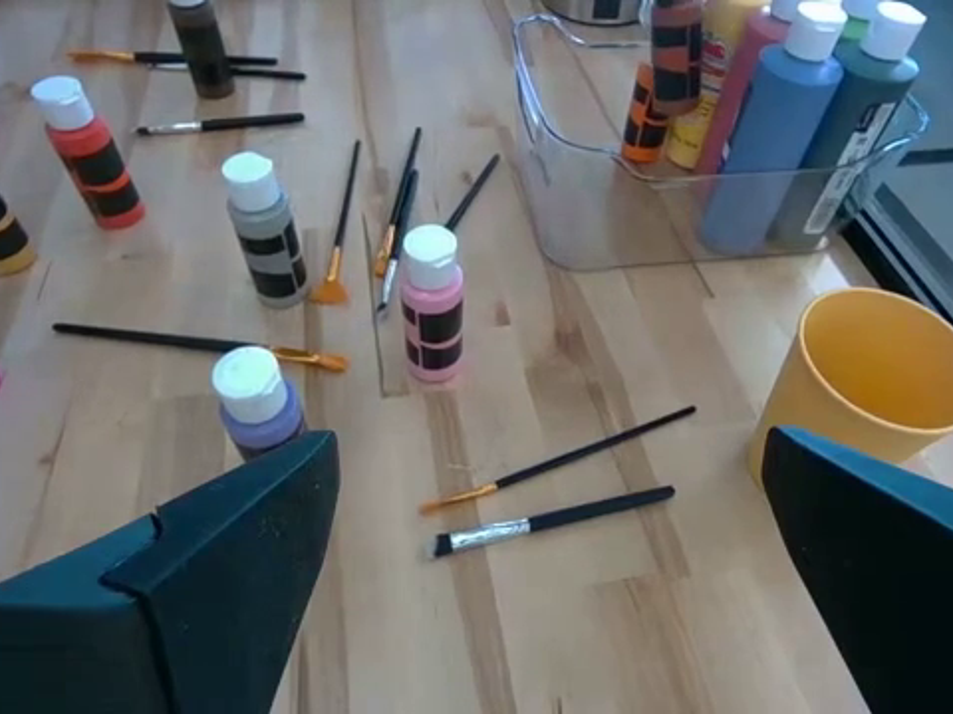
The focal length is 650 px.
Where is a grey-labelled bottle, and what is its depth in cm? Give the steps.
Position in the image: (261, 211)
Edge pixels: (239, 238), (292, 220)
Size in the image = √((292 − 239)² + (238 − 220)²) = 56 px
Physical size ≈ 3.1 cm
Depth = focal length × physical size / size in the image = 650 × 3.1 / 56 = 36.0 cm
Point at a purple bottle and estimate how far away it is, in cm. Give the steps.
Position in the image: (261, 409)
Edge pixels: (221, 413), (290, 383)
Size in the image = √((290 − 221)² + (413 − 383)²) = 75 px
Physical size ≈ 3.0 cm
Depth = focal length × physical size / size in the image = 650 × 3.0 / 75 = 26.0 cm
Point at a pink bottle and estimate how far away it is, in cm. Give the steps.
Position in the image: (433, 270)
Edge pixels: (402, 303), (461, 303)
Size in the image = 461 − 402 = 59 px
Physical size ≈ 3.1 cm
Depth = focal length × physical size / size in the image = 650 × 3.1 / 59 = 34.2 cm
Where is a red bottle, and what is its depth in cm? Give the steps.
Position in the image: (80, 131)
Edge pixels: (66, 163), (112, 139)
Size in the image = √((112 − 66)² + (163 − 139)²) = 52 px
Physical size ≈ 3.2 cm
Depth = focal length × physical size / size in the image = 650 × 3.2 / 52 = 40.0 cm
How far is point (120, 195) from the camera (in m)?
0.438
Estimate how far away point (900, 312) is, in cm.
30.6
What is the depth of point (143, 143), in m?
0.514
